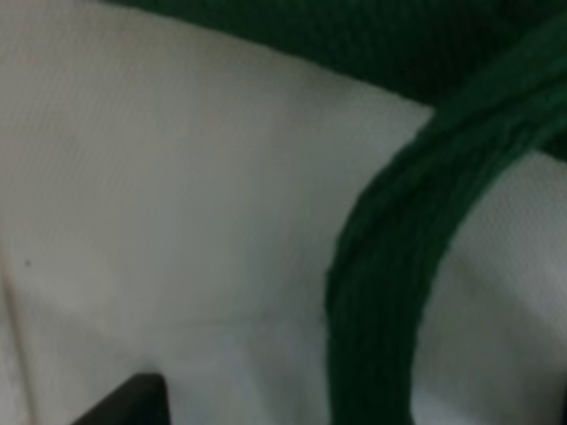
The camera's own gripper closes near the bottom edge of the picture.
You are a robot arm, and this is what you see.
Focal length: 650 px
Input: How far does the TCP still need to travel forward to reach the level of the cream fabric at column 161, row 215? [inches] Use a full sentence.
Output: Moving straight along its axis, the tool tip reaches the level of the cream fabric at column 161, row 215 after 0.3 inches.
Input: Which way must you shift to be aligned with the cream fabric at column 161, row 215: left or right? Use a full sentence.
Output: Horizontally, the cream fabric at column 161, row 215 is offset from the gripper to the left.
